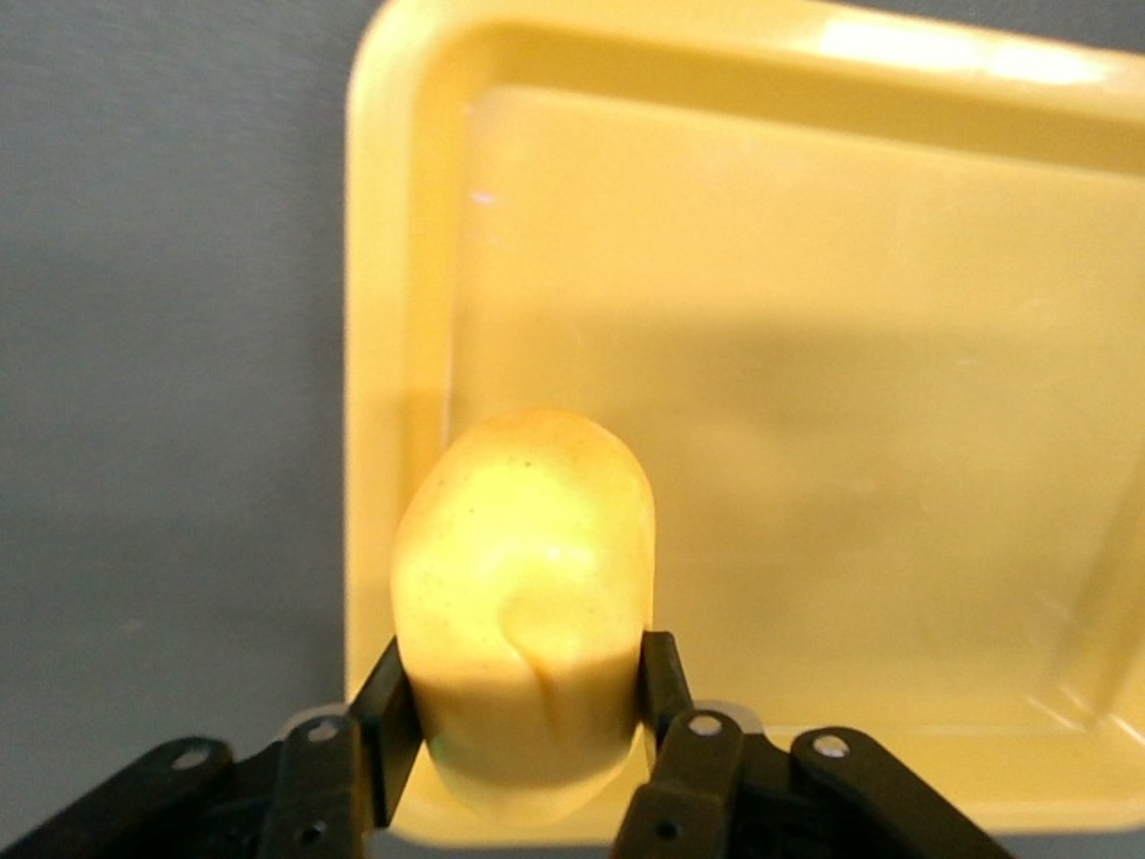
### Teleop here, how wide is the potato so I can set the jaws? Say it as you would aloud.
five centimetres

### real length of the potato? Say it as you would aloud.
eight centimetres

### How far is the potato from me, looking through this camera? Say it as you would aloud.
thirteen centimetres

